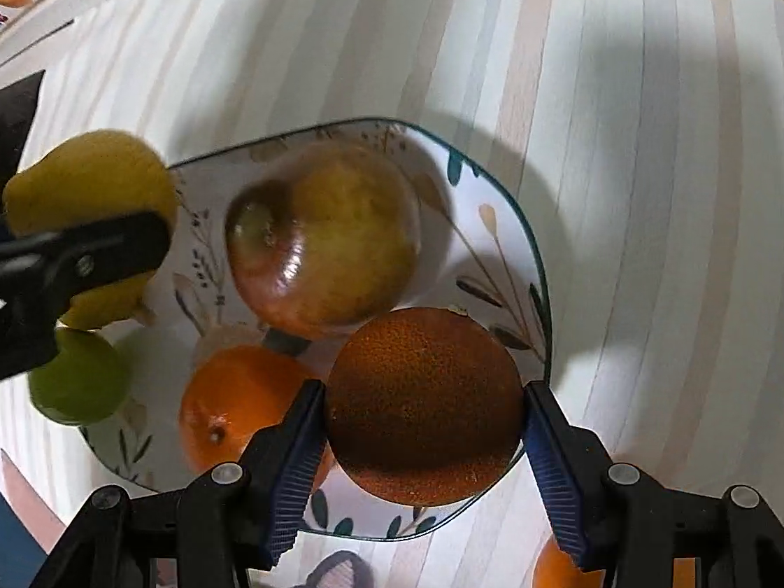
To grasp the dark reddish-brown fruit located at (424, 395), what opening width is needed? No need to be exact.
The dark reddish-brown fruit located at (424, 395) is approximately 49 millimeters in width.
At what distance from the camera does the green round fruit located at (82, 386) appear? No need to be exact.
Seen from the camera, the green round fruit located at (82, 386) lies at a depth of 158 millimeters.
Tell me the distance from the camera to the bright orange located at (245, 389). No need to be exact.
In this image, the depth of the bright orange located at (245, 389) is roughly 130 millimeters.
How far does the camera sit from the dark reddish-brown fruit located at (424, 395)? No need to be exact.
Along the camera's viewing axis, the dark reddish-brown fruit located at (424, 395) is 98 millimeters out.
